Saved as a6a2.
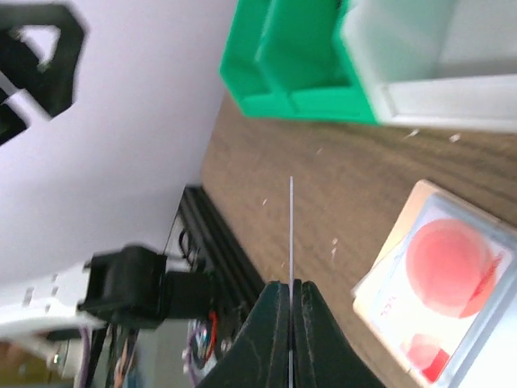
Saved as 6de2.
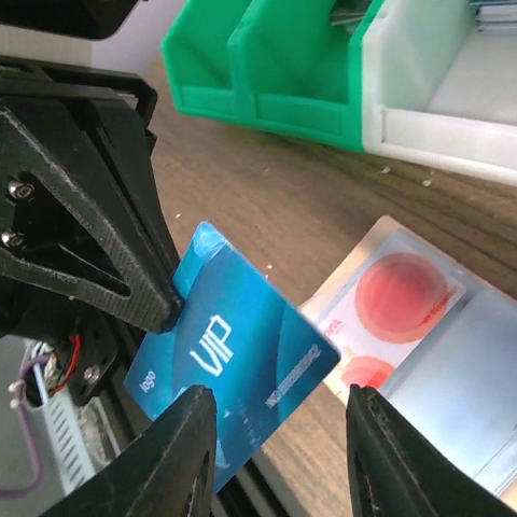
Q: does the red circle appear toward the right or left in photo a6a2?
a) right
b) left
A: a)
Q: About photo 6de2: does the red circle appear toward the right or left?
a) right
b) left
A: a)
